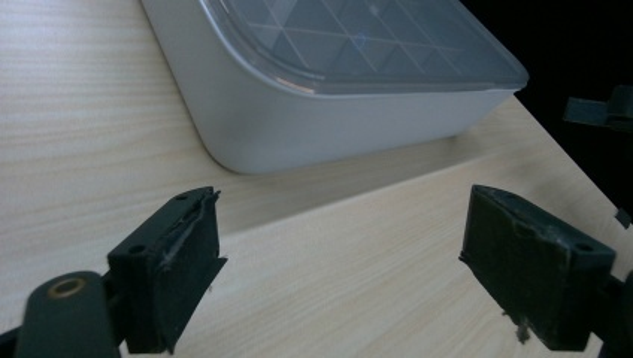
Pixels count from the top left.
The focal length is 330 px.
Which of these is closer to the viewer: the spot at pixel (x=373, y=260) or the spot at pixel (x=264, y=143)?
I'd say the spot at pixel (x=264, y=143).
Which of these is closer to the viewer: the spot at pixel (x=481, y=337) or the spot at pixel (x=130, y=218)?
I'd say the spot at pixel (x=130, y=218).
Which of these is closer to the viewer: the spot at pixel (x=521, y=306) or the spot at pixel (x=376, y=336)?
I'd say the spot at pixel (x=521, y=306).
Estimate the real-world distance between the spot at pixel (x=264, y=143) and the spot at pixel (x=376, y=336).
They're about 5 in apart.
Need depth of the spot at pixel (x=391, y=236) from the camera.
About 9 in.
